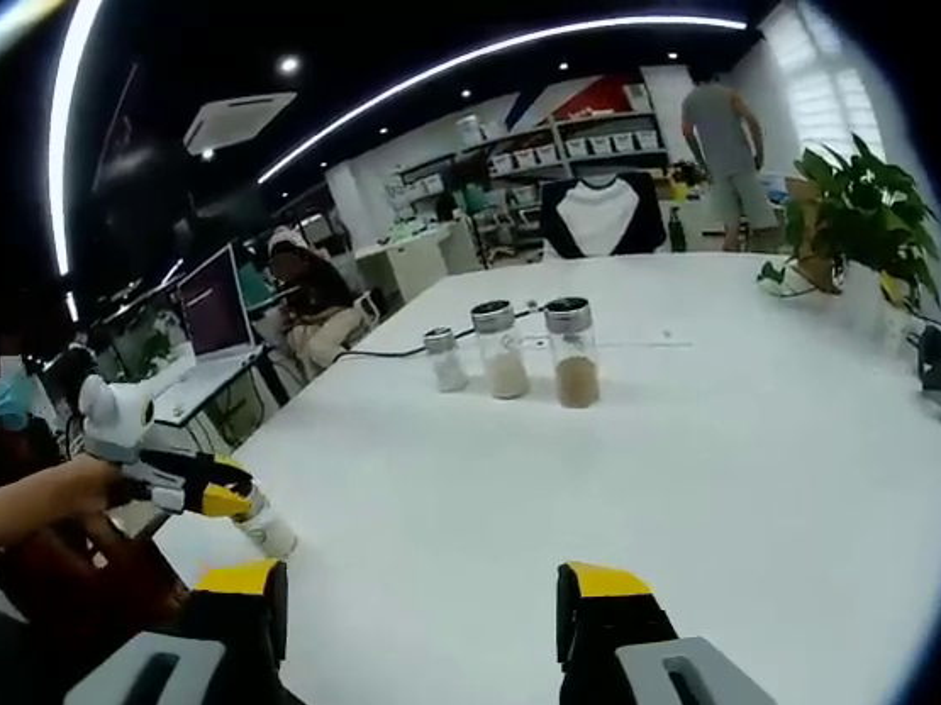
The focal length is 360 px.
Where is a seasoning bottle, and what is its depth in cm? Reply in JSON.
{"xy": [490, 317], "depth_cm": 41.6}
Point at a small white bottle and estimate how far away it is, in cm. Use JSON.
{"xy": [261, 524], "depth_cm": 32.7}
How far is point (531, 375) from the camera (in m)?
0.501
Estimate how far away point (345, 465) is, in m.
0.467
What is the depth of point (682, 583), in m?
0.186
